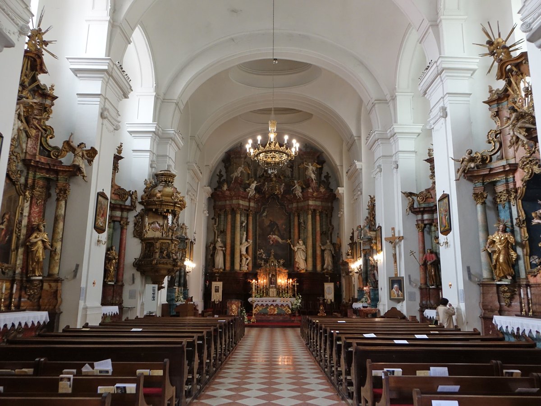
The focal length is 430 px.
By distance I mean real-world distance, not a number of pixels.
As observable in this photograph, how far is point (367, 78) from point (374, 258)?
5680 mm

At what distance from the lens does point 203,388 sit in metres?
5.71

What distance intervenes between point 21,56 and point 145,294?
7.57m

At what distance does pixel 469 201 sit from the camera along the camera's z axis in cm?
792

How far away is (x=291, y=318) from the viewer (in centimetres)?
1784

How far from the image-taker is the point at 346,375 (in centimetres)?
504

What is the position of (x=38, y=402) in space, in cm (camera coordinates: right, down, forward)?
(-125, 107, 231)

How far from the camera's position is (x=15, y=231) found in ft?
23.5

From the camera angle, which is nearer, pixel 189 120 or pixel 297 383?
pixel 297 383

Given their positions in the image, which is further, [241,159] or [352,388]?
[241,159]

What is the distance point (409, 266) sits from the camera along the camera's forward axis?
1141 centimetres

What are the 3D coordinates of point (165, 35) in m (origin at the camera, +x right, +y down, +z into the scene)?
(-3.05, -4.84, 12.46)

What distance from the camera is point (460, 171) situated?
7.72 metres

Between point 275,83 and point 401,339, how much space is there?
1460 centimetres

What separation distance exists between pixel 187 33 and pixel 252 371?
9.88m

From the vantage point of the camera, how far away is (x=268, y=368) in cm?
726

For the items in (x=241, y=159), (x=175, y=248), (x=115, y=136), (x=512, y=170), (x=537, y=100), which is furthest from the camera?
(x=241, y=159)

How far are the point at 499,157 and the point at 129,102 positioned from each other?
9764 mm

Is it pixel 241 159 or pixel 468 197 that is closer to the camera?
pixel 468 197

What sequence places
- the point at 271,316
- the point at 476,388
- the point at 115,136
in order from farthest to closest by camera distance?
the point at 271,316 → the point at 115,136 → the point at 476,388

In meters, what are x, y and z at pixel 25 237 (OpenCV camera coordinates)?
(-4.18, 0.59, 7.34)

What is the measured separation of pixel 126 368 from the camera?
143 inches

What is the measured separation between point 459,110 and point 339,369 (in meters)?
5.53
